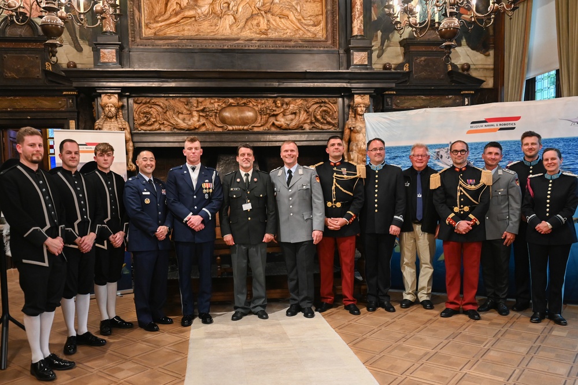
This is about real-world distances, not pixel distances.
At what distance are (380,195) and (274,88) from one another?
111 inches

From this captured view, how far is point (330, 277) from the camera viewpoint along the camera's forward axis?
14.5 feet

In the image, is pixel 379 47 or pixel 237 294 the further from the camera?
pixel 379 47

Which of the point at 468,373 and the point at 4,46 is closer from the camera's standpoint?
the point at 468,373

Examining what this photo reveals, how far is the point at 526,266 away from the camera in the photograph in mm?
4375

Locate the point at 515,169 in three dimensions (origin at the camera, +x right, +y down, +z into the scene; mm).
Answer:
(2168, -221, 4410)

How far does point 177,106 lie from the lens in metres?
6.46

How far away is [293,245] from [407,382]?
173 centimetres

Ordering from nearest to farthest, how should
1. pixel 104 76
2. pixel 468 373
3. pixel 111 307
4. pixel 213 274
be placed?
pixel 468 373
pixel 111 307
pixel 213 274
pixel 104 76

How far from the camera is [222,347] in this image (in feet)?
11.4

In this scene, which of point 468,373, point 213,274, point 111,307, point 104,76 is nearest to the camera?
point 468,373

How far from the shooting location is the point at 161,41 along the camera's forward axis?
258 inches

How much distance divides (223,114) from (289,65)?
1.21m

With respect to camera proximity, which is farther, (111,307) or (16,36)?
(16,36)

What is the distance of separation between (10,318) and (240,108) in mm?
3962

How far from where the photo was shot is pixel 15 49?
6.59 metres

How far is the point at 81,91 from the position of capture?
6312mm

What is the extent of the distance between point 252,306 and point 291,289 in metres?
0.38

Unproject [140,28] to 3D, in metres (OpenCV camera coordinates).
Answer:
(-2.11, -2.31, 6.53)

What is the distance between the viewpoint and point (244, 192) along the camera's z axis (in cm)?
416

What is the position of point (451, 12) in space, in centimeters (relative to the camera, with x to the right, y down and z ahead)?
(140, -156, 400)

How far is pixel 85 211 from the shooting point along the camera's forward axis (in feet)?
11.6

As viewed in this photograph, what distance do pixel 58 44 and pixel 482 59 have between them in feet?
20.6
